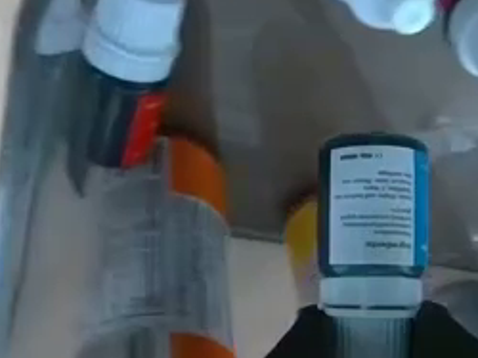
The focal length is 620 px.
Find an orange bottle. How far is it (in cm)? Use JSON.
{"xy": [153, 355], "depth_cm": 11.8}
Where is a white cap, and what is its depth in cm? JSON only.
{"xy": [132, 44], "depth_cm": 11.7}
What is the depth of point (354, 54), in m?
0.153
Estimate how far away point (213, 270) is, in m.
0.137
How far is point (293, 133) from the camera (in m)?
0.168
